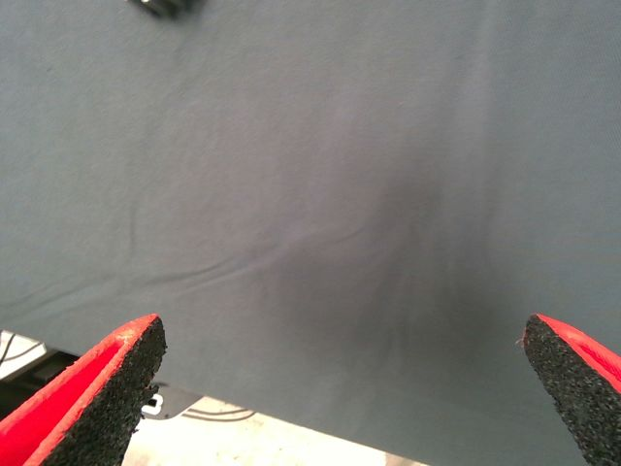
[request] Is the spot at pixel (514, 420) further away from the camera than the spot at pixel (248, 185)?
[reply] Yep
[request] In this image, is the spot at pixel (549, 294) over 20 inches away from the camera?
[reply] Nope
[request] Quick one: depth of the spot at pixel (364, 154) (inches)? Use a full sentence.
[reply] The spot at pixel (364, 154) is at a depth of 7.4 inches.
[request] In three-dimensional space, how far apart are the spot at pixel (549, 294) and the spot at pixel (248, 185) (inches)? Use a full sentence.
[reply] In the real scene, the spot at pixel (549, 294) and the spot at pixel (248, 185) are separated by 6.9 inches, point to point.
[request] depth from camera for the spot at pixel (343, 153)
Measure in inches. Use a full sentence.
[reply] From the viewpoint of this photo, the spot at pixel (343, 153) is 7.4 inches away.
